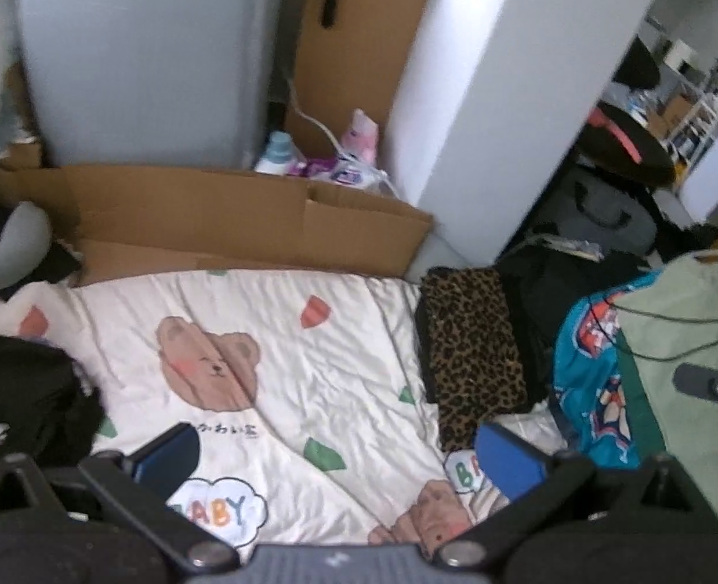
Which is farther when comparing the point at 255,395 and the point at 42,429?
the point at 255,395

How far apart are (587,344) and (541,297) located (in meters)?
0.19

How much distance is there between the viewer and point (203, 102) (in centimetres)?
68.4

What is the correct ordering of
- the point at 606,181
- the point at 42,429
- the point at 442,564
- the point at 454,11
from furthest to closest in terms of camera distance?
the point at 606,181 > the point at 454,11 > the point at 42,429 > the point at 442,564

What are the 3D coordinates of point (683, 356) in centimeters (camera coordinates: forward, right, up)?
(49.5, 49.2, -8.6)

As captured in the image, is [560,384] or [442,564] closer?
[442,564]

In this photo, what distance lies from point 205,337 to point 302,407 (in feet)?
0.72

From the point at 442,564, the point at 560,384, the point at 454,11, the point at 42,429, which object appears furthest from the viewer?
the point at 560,384

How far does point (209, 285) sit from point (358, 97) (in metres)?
0.54

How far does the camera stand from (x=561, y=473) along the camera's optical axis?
0.263 ft

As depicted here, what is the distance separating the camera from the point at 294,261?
0.90 meters

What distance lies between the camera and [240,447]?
2.064 feet

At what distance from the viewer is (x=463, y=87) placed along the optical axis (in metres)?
0.59

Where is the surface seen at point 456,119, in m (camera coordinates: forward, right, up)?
(0.624, 0.156, 0.276)

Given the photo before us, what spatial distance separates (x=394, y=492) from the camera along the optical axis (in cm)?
63.7

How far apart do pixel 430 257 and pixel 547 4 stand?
0.56 meters

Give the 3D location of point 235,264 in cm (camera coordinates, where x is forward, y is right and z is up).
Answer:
(86.9, -26.1, 6.0)

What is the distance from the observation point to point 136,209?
2.603 ft

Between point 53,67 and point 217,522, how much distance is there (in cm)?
84.1

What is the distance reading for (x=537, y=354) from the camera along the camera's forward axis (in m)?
0.84

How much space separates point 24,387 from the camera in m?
0.51

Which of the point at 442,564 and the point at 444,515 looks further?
the point at 444,515

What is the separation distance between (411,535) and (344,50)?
95.3 centimetres
